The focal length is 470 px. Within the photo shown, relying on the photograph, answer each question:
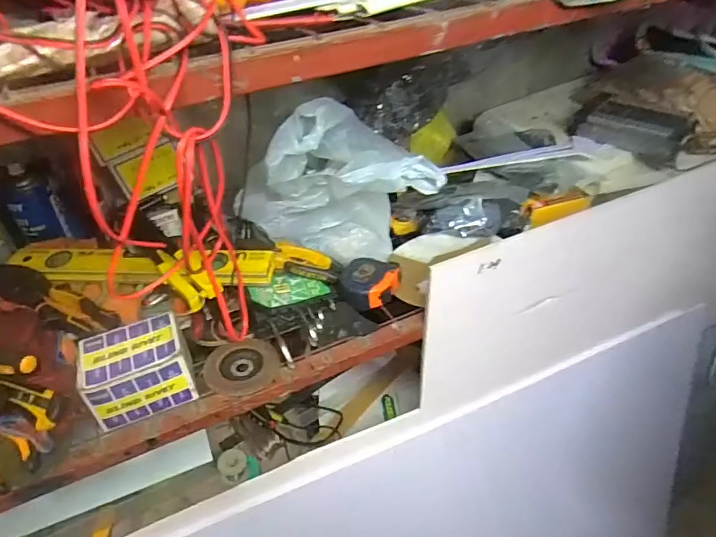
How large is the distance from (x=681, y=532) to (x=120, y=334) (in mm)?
1858

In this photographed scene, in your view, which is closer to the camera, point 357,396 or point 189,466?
point 189,466

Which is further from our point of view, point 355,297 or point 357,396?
point 357,396

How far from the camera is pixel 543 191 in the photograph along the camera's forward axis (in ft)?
2.499

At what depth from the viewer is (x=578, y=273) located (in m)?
1.057

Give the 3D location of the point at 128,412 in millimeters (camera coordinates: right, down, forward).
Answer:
(-262, 164, 522)

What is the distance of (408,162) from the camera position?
61.2cm

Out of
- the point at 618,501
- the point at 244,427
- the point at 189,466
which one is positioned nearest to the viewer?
the point at 189,466

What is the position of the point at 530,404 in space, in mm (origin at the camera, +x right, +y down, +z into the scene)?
(467, 373, 1347)

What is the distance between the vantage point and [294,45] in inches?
14.35

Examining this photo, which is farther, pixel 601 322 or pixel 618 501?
pixel 618 501

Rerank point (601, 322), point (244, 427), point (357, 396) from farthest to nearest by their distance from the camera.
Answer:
point (601, 322) > point (357, 396) > point (244, 427)

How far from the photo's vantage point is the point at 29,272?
0.593 metres

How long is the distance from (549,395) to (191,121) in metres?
1.121

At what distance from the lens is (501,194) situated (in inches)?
29.73

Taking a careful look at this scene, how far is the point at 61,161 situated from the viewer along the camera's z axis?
0.743 metres

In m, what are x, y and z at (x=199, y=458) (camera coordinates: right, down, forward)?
(-0.263, 0.314, 0.765)

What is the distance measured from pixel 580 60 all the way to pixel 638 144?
388 millimetres

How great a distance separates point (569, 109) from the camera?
104.8 centimetres

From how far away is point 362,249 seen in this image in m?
0.715

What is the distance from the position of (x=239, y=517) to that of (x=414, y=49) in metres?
1.402

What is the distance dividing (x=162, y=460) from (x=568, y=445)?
41.60 inches

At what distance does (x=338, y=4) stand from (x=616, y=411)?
3.982ft
